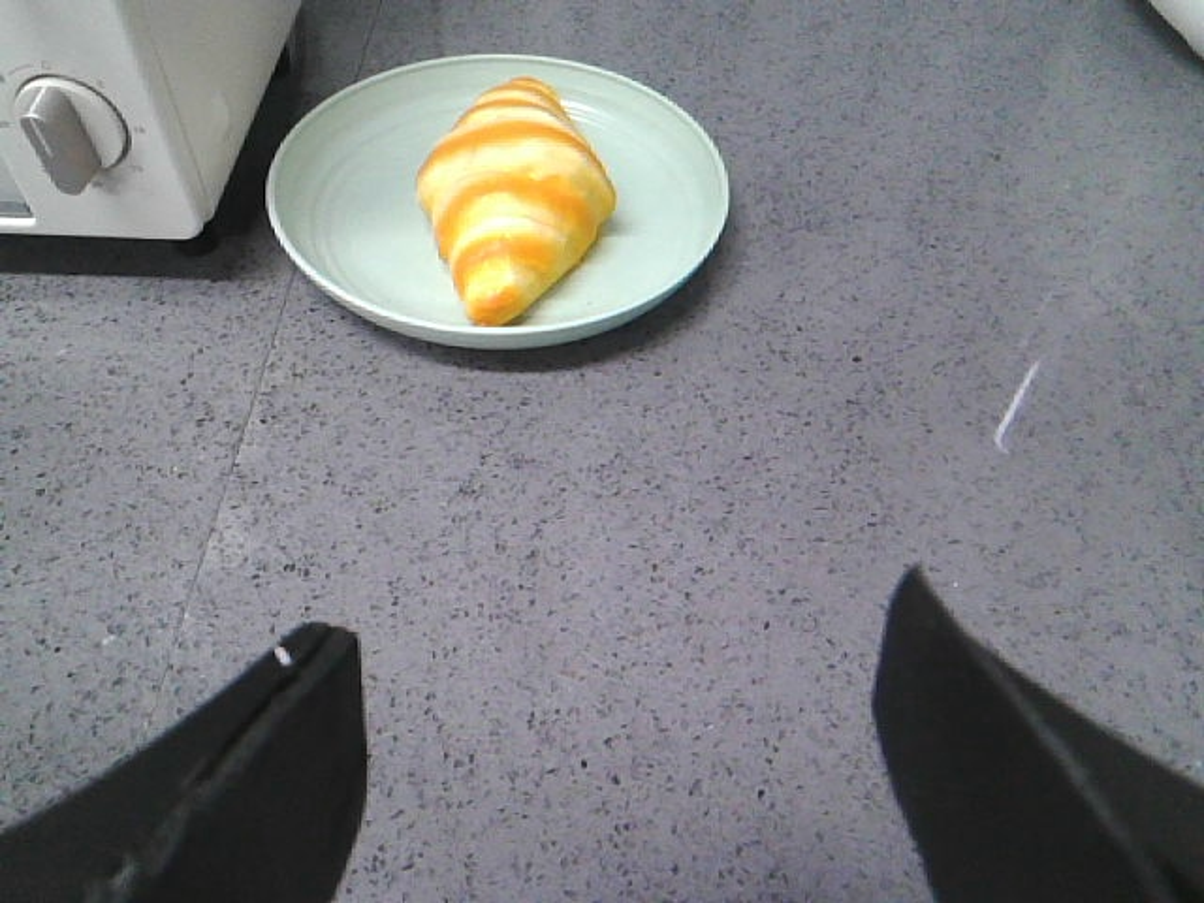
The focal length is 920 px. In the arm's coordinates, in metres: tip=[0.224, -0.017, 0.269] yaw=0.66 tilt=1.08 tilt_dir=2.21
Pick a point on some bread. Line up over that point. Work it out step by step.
Bread: pixel (516, 192)
Spot straight below the gripper: below the picture
Gap right in the picture ≈ -0.033 m
Gap up in the picture ≈ 0.261 m
Picture right, in the arm's axes = (cos(yaw), sin(yaw)) = (cos(0.66), sin(0.66)) = (0.790, 0.613)
Picture up, in the arm's axes = (-sin(yaw), cos(yaw)) = (-0.613, 0.790)
Move = gap right × picture right + gap up × picture up = -0.033 × (0.790, 0.613) + 0.261 × (-0.613, 0.790) = (-0.186, 0.186) m
New position = tip + move = (0.224, -0.017) + (-0.186, 0.186) = (0.038, 0.169) m
Length of the move = √((-0.186)² + 0.186²) = 0.263 m
Lined up before moving (within 0.02 m)? 0.263 ≥ 0.02, so no
